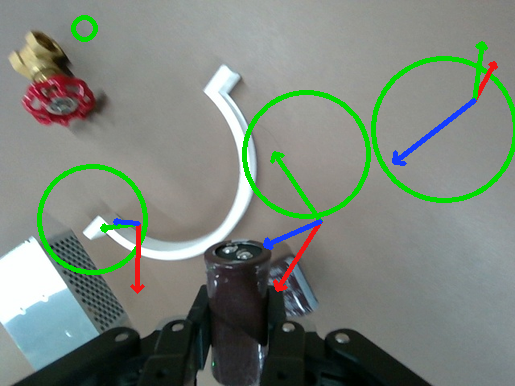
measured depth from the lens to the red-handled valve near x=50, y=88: 24 centimetres
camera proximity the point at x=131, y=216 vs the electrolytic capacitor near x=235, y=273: The electrolytic capacitor near x=235, y=273
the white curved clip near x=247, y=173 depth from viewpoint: 25 centimetres
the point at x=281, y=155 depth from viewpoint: 26 centimetres
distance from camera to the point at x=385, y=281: 27 centimetres
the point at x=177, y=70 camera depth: 26 centimetres
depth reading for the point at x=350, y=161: 25 centimetres
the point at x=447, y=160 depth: 24 centimetres
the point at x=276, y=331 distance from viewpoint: 11 centimetres
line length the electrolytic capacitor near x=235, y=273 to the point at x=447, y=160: 20 centimetres
